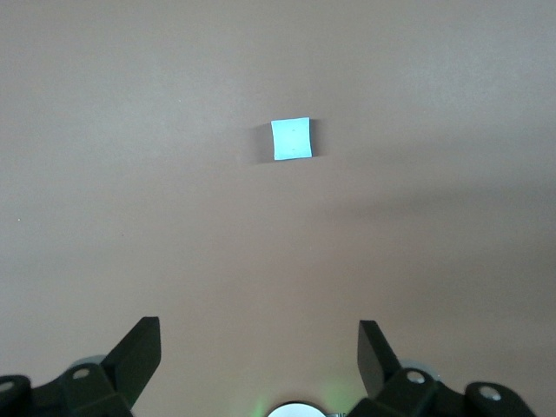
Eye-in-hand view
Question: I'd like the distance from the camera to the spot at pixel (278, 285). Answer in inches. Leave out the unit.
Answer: 25.4

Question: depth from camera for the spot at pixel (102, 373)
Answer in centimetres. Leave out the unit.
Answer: 10.5

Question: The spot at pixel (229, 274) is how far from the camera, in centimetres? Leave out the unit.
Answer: 64.2

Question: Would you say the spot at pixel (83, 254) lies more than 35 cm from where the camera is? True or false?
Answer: true

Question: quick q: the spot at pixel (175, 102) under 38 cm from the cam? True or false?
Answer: false

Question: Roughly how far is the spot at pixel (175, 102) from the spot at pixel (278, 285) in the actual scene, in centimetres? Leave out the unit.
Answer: 37.9

